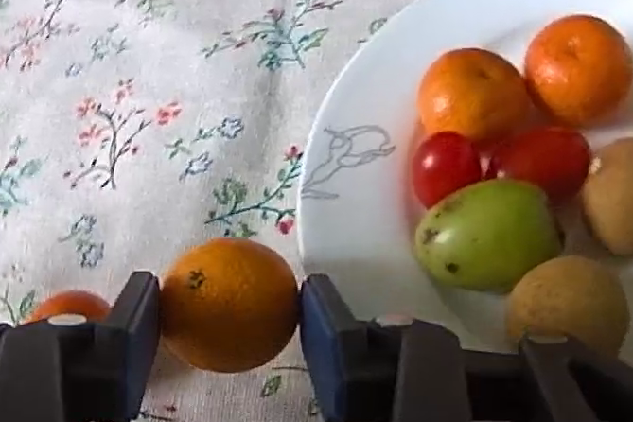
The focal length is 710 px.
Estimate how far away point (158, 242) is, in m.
0.227
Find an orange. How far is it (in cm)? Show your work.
Pixel: (231, 303)
Endpoints: (227, 238), (231, 374)
Span in the image = √((231 − 227)² + (374 − 238)²) = 136 px
Actual span ≈ 2.8 cm
Distance from the camera = focal length × actual span / span in the image = 710 × 2.8 / 136 = 14.6 cm
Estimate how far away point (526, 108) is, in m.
0.189
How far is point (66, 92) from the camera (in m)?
0.309
